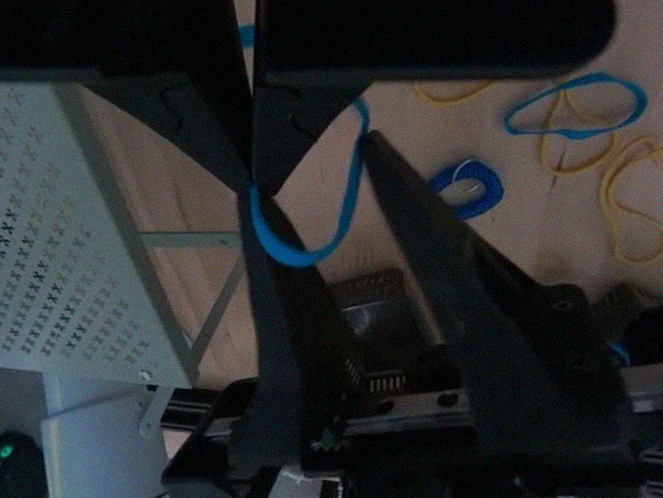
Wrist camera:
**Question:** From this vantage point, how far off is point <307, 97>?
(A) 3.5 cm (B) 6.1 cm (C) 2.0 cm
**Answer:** (B)

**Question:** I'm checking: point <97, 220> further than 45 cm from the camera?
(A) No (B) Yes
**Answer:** (A)

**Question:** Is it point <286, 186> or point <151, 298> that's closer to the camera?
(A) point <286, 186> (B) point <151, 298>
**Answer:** (B)

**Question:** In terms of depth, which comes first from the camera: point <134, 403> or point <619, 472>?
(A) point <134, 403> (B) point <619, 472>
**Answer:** (B)

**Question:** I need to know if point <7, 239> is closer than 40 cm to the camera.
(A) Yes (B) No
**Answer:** (A)

